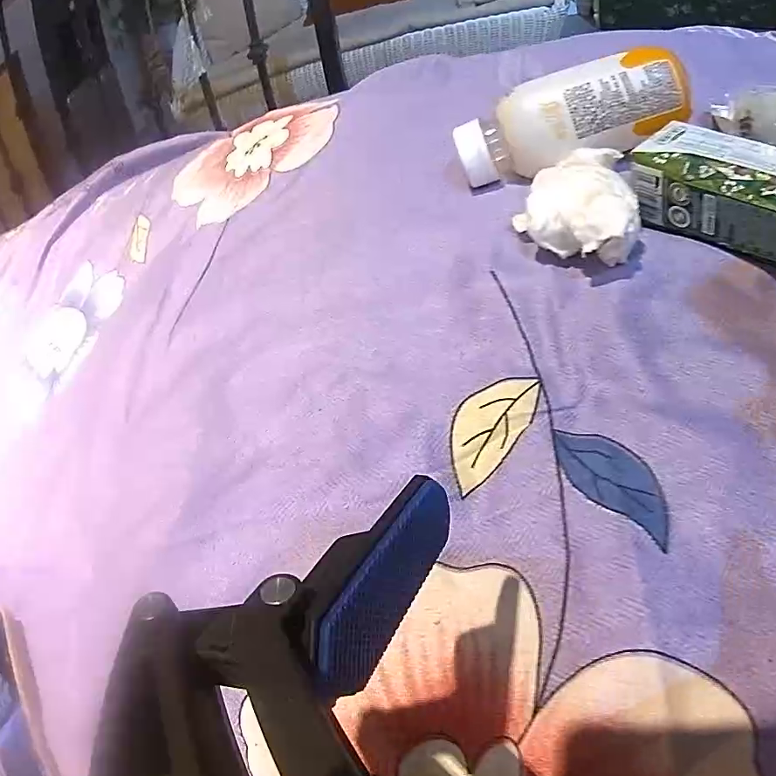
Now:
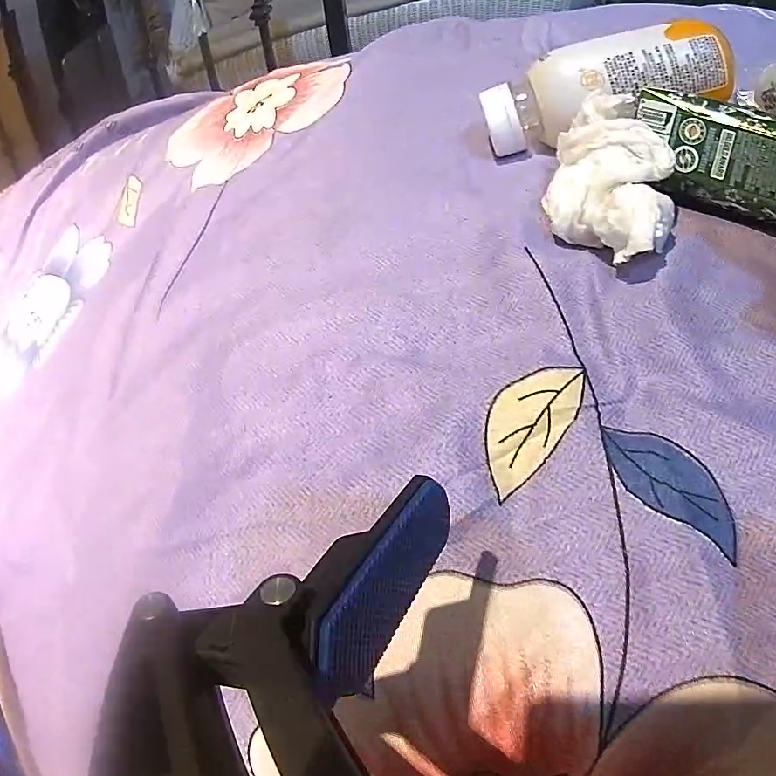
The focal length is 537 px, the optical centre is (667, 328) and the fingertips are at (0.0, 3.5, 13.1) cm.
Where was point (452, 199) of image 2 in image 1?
[431, 229]
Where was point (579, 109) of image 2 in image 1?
[543, 141]
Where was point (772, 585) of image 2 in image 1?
[699, 570]
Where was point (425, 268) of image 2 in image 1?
[404, 293]
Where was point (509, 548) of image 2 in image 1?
[468, 537]
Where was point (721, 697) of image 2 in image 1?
[642, 669]
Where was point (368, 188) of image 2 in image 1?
[356, 223]
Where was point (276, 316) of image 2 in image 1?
[272, 341]
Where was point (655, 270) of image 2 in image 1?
[609, 287]
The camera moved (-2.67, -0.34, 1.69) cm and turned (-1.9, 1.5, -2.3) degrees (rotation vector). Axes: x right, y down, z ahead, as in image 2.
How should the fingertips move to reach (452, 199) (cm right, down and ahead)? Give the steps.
In image 1: (431, 229)
Lens distortion: too large to triangulate
Depth by eye ≈ 23.9 cm
Right of the camera ≈ -10.4 cm
Down from the camera ≈ -6.2 cm
From the fingertips = (right, down, depth) - fingertips = (-10.4, -6.2, 23.9) - (0.0, 3.5, 13.1) = (-10.4, -9.7, 10.8) cm
If I closed now, would that point be between the fingertips? no
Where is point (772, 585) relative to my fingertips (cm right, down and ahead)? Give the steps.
In image 1: (699, 570)
Lens distortion: too large to triangulate
Depth by eye ≈ 13.8 cm
Right of the camera ≈ 3.0 cm
Down from the camera ≈ 7.3 cm
From the fingertips = (right, down, depth) - fingertips = (3.0, 7.3, 13.8) - (0.0, 3.5, 13.1) = (3.0, 3.8, 0.7) cm
If I closed now, would that point be between the fingertips? no
